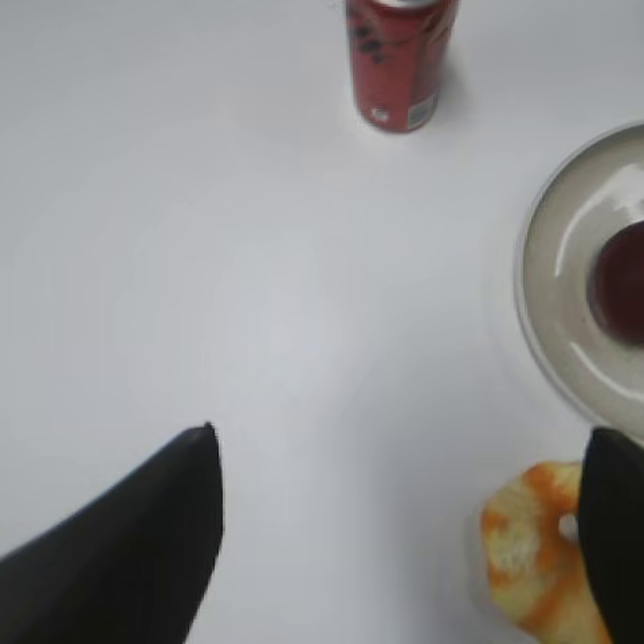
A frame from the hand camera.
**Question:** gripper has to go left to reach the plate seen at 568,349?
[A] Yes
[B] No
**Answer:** [B] No

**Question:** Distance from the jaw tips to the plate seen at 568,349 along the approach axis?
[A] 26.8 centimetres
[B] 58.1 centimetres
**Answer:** [A] 26.8 centimetres

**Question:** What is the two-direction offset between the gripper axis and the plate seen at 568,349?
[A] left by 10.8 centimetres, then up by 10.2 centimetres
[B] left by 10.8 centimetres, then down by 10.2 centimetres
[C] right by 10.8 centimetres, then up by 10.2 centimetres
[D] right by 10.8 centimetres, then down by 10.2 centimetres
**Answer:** [D] right by 10.8 centimetres, then down by 10.2 centimetres

